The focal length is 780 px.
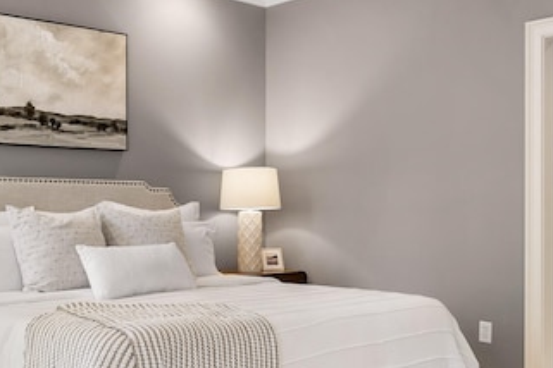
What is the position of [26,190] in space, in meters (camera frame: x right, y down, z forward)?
(-1.40, 0.03, 4.25)

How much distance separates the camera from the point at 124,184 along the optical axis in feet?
15.6

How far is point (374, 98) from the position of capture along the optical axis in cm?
505

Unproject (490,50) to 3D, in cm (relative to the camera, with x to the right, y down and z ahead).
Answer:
(118, -74, 451)

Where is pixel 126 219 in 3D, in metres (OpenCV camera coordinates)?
(-0.80, 0.19, 4.08)

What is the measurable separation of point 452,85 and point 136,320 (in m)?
2.80

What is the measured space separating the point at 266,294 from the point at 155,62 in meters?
2.14

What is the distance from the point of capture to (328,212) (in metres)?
5.30

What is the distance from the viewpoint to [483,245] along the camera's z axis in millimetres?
4502

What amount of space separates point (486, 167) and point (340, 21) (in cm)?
146

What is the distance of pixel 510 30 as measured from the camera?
14.5 ft

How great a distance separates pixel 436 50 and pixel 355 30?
0.64 metres

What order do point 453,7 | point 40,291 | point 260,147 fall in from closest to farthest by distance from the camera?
1. point 40,291
2. point 453,7
3. point 260,147

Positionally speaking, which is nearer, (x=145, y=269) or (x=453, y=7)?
(x=145, y=269)

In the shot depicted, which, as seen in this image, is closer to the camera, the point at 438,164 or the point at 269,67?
the point at 438,164

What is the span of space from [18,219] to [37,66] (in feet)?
3.54

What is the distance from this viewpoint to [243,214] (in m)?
5.23

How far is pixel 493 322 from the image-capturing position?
14.6 feet

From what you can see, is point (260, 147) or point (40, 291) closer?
point (40, 291)

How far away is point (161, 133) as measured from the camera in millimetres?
5102

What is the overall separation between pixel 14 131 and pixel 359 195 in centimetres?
221

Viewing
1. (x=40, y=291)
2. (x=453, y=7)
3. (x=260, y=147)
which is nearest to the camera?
(x=40, y=291)

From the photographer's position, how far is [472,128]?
4.58 meters
